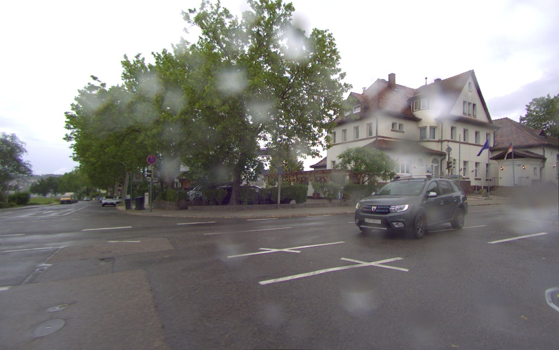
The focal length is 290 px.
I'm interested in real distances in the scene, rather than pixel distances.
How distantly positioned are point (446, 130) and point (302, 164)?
3070 centimetres

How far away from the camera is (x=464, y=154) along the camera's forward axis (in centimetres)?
3258

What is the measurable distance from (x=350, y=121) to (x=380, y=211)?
89.6 ft

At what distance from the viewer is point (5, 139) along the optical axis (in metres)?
40.0

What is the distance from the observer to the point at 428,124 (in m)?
31.8

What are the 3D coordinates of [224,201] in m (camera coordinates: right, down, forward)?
(-3.81, 1.57, 18.98)

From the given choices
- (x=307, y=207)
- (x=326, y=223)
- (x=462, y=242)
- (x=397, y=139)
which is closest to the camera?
(x=462, y=242)

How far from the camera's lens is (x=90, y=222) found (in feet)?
37.3

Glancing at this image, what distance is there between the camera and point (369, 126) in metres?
31.3

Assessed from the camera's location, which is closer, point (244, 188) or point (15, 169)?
point (244, 188)

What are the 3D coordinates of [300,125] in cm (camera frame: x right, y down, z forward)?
(115, -303, 1760)

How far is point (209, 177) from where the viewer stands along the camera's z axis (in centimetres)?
1726

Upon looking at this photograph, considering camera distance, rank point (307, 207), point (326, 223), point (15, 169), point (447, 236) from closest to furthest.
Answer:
1. point (447, 236)
2. point (326, 223)
3. point (307, 207)
4. point (15, 169)

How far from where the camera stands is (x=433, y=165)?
104 ft

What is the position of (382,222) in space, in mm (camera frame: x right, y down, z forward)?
(2542, 1110, 7233)

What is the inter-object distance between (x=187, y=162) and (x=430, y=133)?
1082 inches

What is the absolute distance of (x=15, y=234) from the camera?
851cm

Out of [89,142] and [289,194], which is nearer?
[289,194]

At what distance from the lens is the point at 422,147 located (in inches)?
1173

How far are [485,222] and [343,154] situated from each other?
11765 mm

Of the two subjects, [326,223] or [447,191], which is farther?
[326,223]

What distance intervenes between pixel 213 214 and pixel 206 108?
5198 millimetres

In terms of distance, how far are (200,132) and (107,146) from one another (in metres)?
9.06
